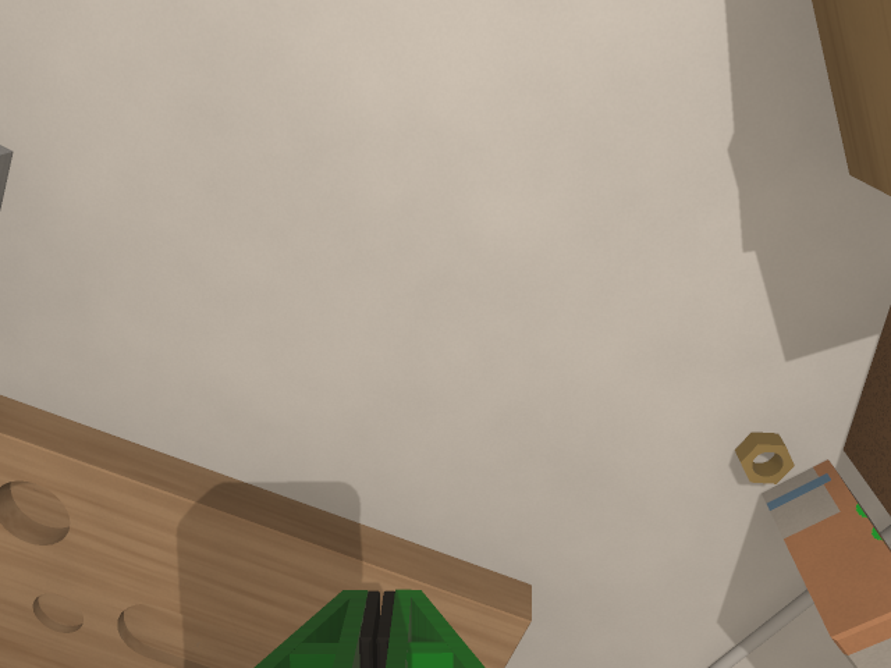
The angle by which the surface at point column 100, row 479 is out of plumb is 89°.
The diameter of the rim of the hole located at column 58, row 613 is 18mm.
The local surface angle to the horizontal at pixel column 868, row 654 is 0°.
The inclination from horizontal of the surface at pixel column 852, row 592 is 90°.
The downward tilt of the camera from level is 65°.
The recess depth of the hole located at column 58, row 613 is 3mm.
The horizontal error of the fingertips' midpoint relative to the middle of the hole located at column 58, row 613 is 154mm.
